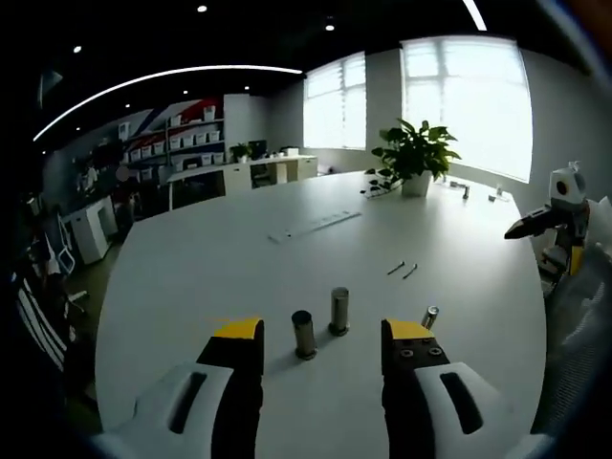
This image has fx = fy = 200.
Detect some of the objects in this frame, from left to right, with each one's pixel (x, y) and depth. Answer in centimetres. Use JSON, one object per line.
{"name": "white storage bin", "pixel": [159, 147], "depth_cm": 340.1}
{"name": "white storage bin", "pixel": [175, 142], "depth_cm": 358.7}
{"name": "white storage bin", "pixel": [175, 121], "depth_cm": 344.4}
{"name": "white storage bin", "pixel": [188, 140], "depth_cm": 376.5}
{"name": "white storage bin", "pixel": [208, 111], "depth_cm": 379.3}
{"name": "white storage bin", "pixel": [213, 136], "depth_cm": 414.7}
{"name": "white cabinet", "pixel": [237, 179], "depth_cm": 266.2}
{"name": "green potted plant", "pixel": [241, 152], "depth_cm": 295.8}
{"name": "metal cylinder", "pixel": [301, 320], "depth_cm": 17.6}
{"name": "metal cylinder", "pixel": [338, 326], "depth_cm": 22.5}
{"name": "green potted plant", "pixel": [410, 157], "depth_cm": 76.4}
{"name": "metal cylinder", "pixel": [432, 312], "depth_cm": 17.4}

